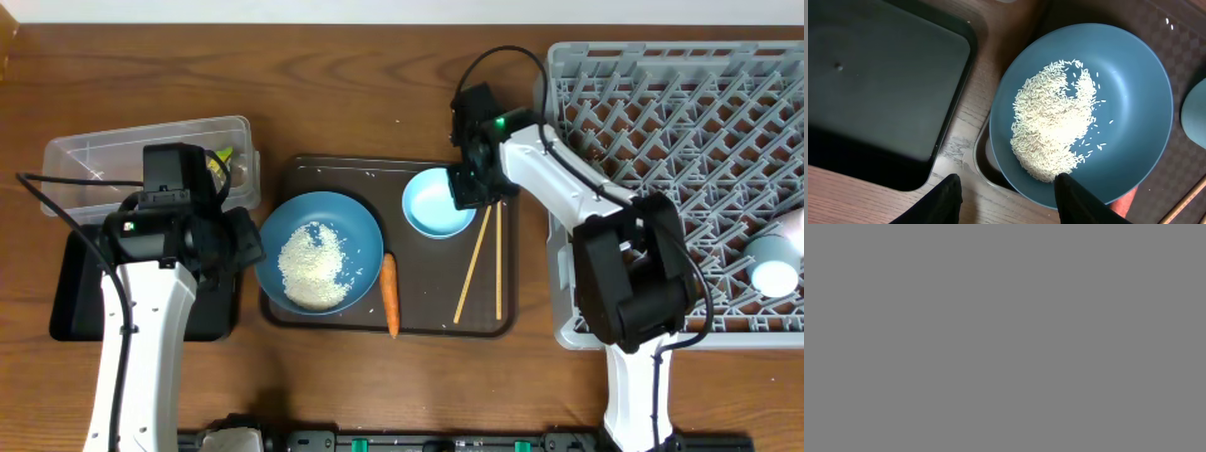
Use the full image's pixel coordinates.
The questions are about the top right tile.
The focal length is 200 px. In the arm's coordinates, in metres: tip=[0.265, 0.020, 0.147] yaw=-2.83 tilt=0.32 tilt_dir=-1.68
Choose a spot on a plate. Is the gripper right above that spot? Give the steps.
Plate: pixel (1131, 93)
Going straight down, the gripper lands at: (993, 128)
Offset right in the image ≈ 0.168 m
Offset up in the image ≈ 0.032 m
Image right, in the arm's axes = (cos(yaw), sin(yaw)) = (cos(-2.83), sin(-2.83)) = (-0.952, -0.307)
Image up, in the arm's axes = (-sin(yaw), cos(yaw)) = (0.307, -0.952)
Move = offset right · image right + offset up · image up = 0.168 · (-0.952, -0.307) + 0.032 · (0.307, -0.952) = (-0.150, -0.082) m
Goal = tip + move = (0.265, 0.020) + (-0.150, -0.082) = (0.115, -0.062) m
Distance to move = √((-0.150)² + (-0.082)²) = 0.171 m
Lined up (within 0.02 m)? 0.171 ≥ 0.02, so no
